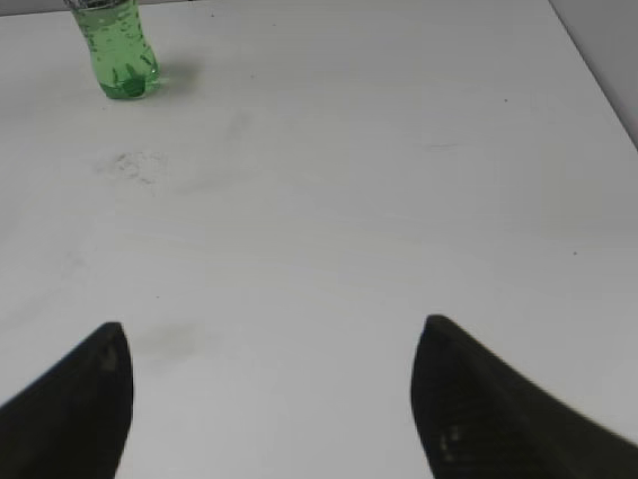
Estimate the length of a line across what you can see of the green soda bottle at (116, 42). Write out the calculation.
Real span: about 5.1 cm
Opposite edges: (90, 53), (142, 32)
Span in the image = sqrt((142 - 90)^2 + (53 - 32)^2) = 56 px
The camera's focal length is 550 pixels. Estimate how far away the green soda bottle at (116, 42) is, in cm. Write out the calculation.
Distance = focal length * real span / span in the image = 550 * 5.1 / 56 = 50.1 cm
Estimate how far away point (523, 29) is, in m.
0.562
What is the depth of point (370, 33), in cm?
57.6
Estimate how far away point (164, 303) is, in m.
0.401
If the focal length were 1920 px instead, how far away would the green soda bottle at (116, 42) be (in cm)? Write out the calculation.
Distance = focal length * real span / span in the image = 1920 * 5.1 / 56 = 174.9 cm
